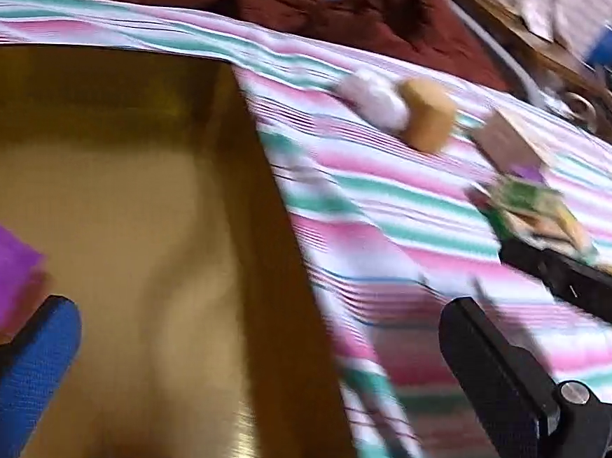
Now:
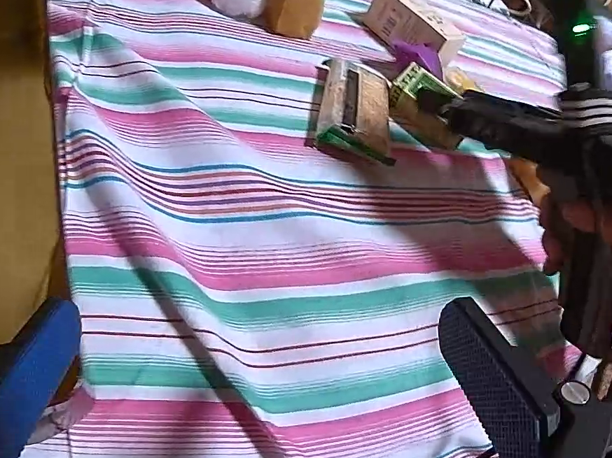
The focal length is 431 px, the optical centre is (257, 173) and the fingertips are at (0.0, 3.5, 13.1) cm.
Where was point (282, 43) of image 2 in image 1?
[421, 160]
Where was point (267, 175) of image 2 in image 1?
[427, 288]
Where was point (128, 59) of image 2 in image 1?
[307, 165]
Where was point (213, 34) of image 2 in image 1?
[366, 145]
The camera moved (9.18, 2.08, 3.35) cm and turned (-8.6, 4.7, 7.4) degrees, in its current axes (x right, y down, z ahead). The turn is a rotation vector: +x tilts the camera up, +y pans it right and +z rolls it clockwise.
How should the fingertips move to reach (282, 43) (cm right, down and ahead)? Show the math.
Same point in image 1: (421, 160)
Lens distortion: too large to triangulate
Estimated depth ≈ 35.5 cm
Right of the camera ≈ 2.2 cm
Down from the camera ≈ -11.1 cm
From the fingertips = (right, down, depth) - fingertips = (2.2, -11.1, 35.5) - (0.0, 3.5, 13.1) = (2.2, -14.6, 22.4) cm
If I closed now, would that point be between the fingertips? no
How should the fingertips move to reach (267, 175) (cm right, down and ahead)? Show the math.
Same point in image 1: (427, 288)
Lens distortion: too large to triangulate
Estimated depth ≈ 24.4 cm
Right of the camera = (x - centre x) * depth / focal length = (267 - 257) * 24.4 / 431 = 0.6 cm
Down from the camera = (y - centre y) * depth / focal length = (175 - 173) * 24.4 / 431 = 0.1 cm
From the fingertips = (right, down, depth) - fingertips = (0.6, 0.1, 24.4) - (0.0, 3.5, 13.1) = (0.6, -3.4, 11.3) cm
If I closed now, would that point be between the fingertips? no
